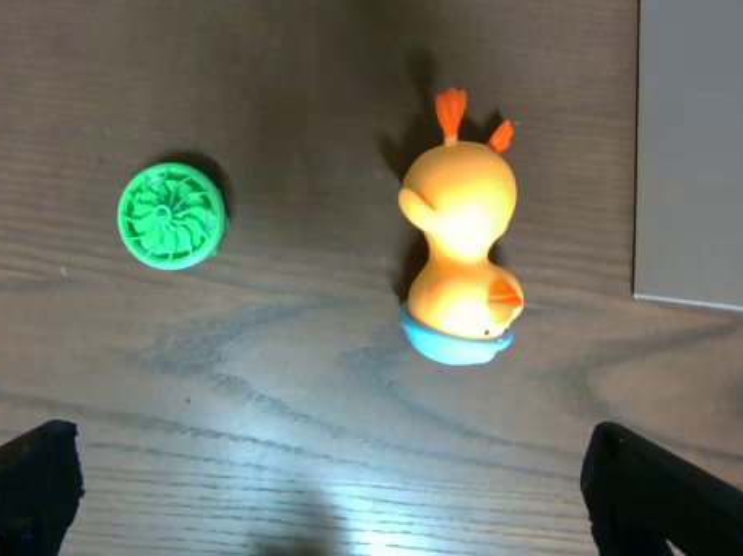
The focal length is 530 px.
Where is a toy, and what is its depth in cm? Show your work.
Position in the image: (462, 306)
Opposite edges: (458, 90), (462, 363)
Apparent size = √((462 - 458)² + (363 - 90)²) = 273 px
True size ≈ 12.2 cm
Depth = focal length × true size / apparent size = 530 × 12.2 / 273 = 23.7 cm
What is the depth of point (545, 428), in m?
0.282
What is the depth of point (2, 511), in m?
0.074
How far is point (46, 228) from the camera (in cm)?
28.0
